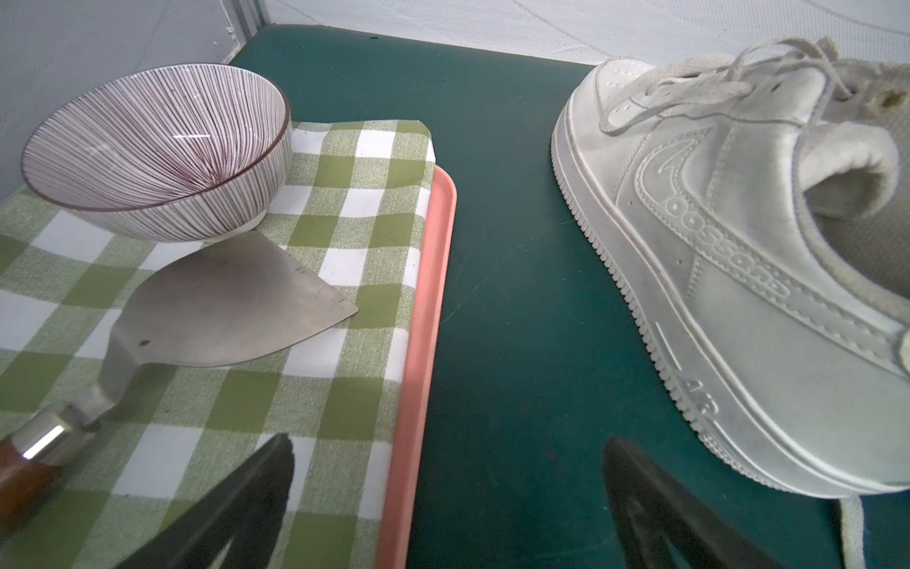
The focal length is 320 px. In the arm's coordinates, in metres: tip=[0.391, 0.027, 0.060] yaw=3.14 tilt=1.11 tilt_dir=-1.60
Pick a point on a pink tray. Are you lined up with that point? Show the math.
Pink tray: at (424, 316)
Going straight down, the gripper lands at: (446, 479)
Error right in the image ~ -0.012 m
Error up in the image ~ 0.068 m
Image right, in the arm's axes = (cos(yaw), sin(yaw)) = (cos(3.14), sin(3.14)) = (-1.000, 0.002)
Image up, in the arm's axes = (-sin(yaw), cos(yaw)) = (-0.002, -1.000)
Move = error right * image right + error up * image up = -0.012 * (-1.000, 0.002) + 0.068 * (-0.002, -1.000) = (0.012, -0.068) m
New position = tip + move = (0.391, 0.027) + (0.012, -0.068) = (0.403, -0.041) m
Length of the move = sqrt(0.012**2 + (-0.068)**2) = 0.069 m
Lined up (within 0.02 m)? 0.069 >= 0.02, so no
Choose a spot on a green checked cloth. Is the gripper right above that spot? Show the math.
Green checked cloth: at (344, 222)
Going straight down, the gripper lands at: (446, 479)
Error right in the image ~ -0.063 m
Error up in the image ~ 0.124 m
Image right, in the arm's axes = (cos(yaw), sin(yaw)) = (cos(3.14), sin(3.14)) = (-1.000, 0.002)
Image up, in the arm's axes = (-sin(yaw), cos(yaw)) = (-0.002, -1.000)
Move = error right * image right + error up * image up = -0.063 * (-1.000, 0.002) + 0.124 * (-0.002, -1.000) = (0.063, -0.124) m
New position = tip + move = (0.391, 0.027) + (0.063, -0.124) = (0.454, -0.097) m
Length of the move = sqrt(0.063**2 + (-0.124)**2) = 0.139 m
Lined up (within 0.02 m)? 0.139 >= 0.02, so no
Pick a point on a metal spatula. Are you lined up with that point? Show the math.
Metal spatula: at (222, 306)
Going straight down, the gripper lands at: (446, 479)
Error right in the image ~ -0.104 m
Error up in the image ~ 0.061 m
Image right, in the arm's axes = (cos(yaw), sin(yaw)) = (cos(3.14), sin(3.14)) = (-1.000, 0.002)
Image up, in the arm's axes = (-sin(yaw), cos(yaw)) = (-0.002, -1.000)
Move = error right * image right + error up * image up = -0.104 * (-1.000, 0.002) + 0.061 * (-0.002, -1.000) = (0.104, -0.061) m
New position = tip + move = (0.391, 0.027) + (0.104, -0.061) = (0.495, -0.034) m
Length of the move = sqrt(0.104**2 + (-0.061)**2) = 0.121 m
Lined up (within 0.02 m)? 0.121 >= 0.02, so no
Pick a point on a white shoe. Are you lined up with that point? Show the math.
White shoe: at (729, 275)
Going straight down, the gripper lands at: (446, 479)
Error right in the image ~ 0.105 m
Error up in the image ~ 0.056 m
Image right, in the arm's axes = (cos(yaw), sin(yaw)) = (cos(3.14), sin(3.14)) = (-1.000, 0.002)
Image up, in the arm's axes = (-sin(yaw), cos(yaw)) = (-0.002, -1.000)
Move = error right * image right + error up * image up = 0.105 * (-1.000, 0.002) + 0.056 * (-0.002, -1.000) = (-0.105, -0.056) m
New position = tip + move = (0.391, 0.027) + (-0.105, -0.056) = (0.286, -0.029) m
Length of the move = sqrt((-0.105)**2 + (-0.056)**2) = 0.119 m
Lined up (within 0.02 m)? 0.119 >= 0.02, so no
